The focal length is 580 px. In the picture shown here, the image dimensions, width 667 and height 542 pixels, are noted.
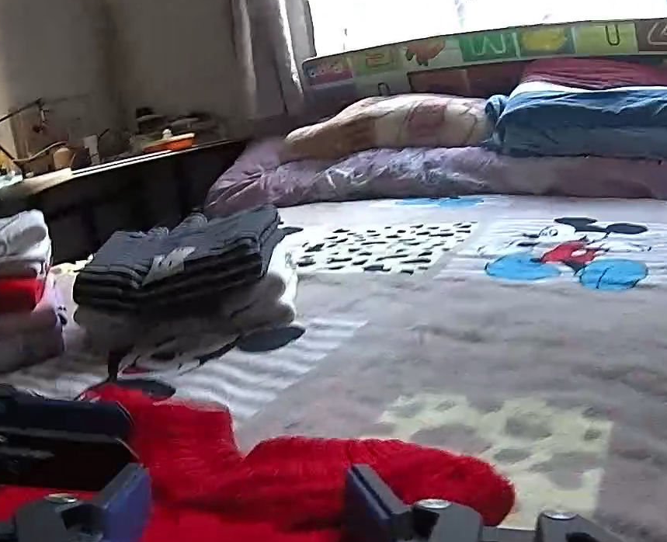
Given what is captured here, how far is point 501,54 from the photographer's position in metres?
1.509

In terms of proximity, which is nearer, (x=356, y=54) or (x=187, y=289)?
(x=187, y=289)

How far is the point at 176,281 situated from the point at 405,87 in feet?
4.362

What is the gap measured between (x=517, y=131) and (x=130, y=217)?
158.3cm

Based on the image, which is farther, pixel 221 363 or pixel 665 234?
pixel 665 234

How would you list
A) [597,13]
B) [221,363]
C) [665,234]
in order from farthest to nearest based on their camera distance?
[597,13] → [665,234] → [221,363]

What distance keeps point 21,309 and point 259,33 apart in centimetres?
147.4

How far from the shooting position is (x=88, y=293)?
522 millimetres

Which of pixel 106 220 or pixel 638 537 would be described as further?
pixel 106 220

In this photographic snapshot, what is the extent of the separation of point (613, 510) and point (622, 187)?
939mm

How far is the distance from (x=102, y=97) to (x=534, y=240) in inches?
77.66

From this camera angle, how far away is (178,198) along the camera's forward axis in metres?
2.117

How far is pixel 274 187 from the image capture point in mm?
1462

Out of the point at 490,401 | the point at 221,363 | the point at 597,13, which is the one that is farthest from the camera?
the point at 597,13

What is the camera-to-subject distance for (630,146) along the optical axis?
1038 mm

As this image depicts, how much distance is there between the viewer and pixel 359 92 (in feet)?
5.724

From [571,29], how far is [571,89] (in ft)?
1.128

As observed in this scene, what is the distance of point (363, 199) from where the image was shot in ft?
4.357

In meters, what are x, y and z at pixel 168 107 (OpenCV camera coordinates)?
(-0.613, -0.642, 2.116)

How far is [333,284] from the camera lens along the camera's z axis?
2.103ft

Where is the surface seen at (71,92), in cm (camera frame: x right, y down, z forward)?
(-99.8, -72.9, 204.3)

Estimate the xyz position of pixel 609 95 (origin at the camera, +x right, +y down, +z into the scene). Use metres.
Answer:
(0.591, -0.380, 1.096)

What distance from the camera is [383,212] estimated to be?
1123 millimetres
